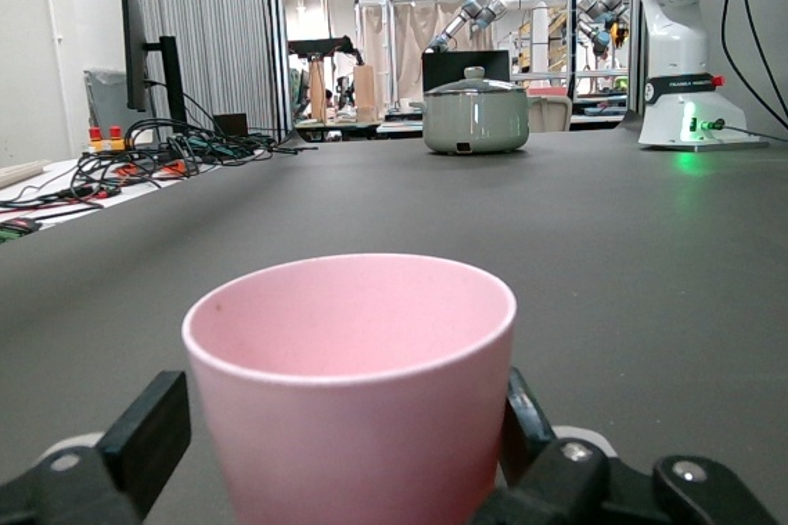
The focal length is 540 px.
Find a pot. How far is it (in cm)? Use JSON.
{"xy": [472, 115], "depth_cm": 116.3}
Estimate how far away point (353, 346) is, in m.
0.16
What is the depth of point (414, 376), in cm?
10.4
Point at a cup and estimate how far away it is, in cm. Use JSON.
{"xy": [352, 405], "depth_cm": 10.2}
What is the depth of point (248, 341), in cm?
14.9
